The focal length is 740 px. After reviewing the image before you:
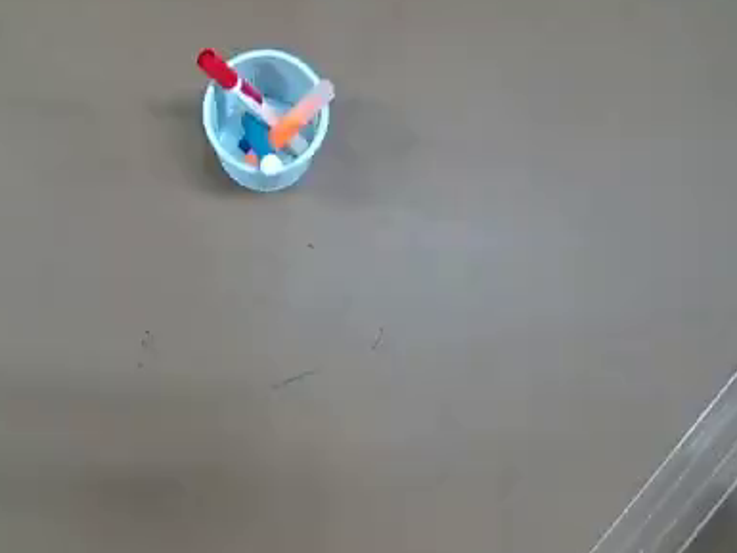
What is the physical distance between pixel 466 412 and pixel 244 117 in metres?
0.306

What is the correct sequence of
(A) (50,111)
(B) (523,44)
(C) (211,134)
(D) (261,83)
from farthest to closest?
(B) (523,44) → (A) (50,111) → (D) (261,83) → (C) (211,134)

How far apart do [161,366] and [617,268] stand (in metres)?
0.401

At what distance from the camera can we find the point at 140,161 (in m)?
0.620

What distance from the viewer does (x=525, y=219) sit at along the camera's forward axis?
0.654 m

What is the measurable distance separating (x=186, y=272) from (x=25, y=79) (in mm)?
213

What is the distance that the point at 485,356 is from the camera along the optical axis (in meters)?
0.643

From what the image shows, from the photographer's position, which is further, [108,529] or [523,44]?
[523,44]

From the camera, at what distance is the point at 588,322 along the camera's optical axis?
0.655m

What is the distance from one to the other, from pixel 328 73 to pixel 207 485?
36.5cm

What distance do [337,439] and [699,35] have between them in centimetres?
47.4

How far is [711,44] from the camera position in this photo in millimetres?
679

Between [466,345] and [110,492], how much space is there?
1.073 ft

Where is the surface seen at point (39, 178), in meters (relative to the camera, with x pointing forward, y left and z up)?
(0.610, 0.278, 0.082)

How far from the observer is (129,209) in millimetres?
617

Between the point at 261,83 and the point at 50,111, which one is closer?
the point at 261,83

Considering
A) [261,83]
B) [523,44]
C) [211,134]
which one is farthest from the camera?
[523,44]

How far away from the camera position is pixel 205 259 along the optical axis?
621mm

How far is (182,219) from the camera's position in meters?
0.621

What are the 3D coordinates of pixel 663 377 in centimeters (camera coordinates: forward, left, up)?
(65.9, -25.5, -8.9)

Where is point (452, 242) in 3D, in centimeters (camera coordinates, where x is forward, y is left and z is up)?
(64.6, -7.1, 2.9)

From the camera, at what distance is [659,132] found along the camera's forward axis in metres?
0.671
